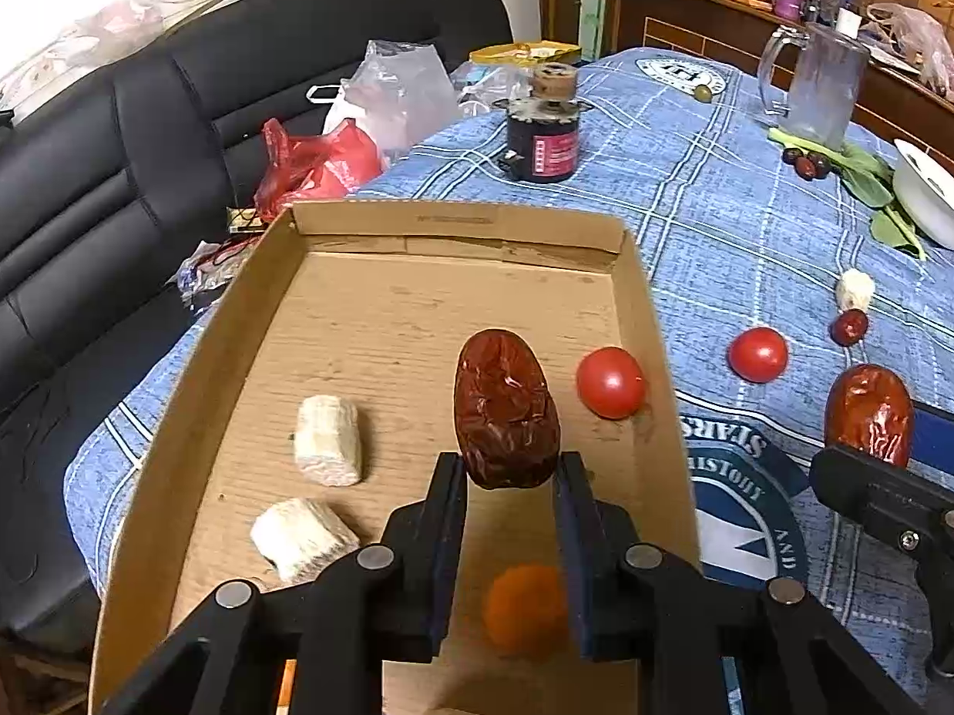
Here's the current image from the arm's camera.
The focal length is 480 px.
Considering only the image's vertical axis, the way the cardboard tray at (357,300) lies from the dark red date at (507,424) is up.
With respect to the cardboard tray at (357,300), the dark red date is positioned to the right in the frame.
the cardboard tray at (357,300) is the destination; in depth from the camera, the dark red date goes farther
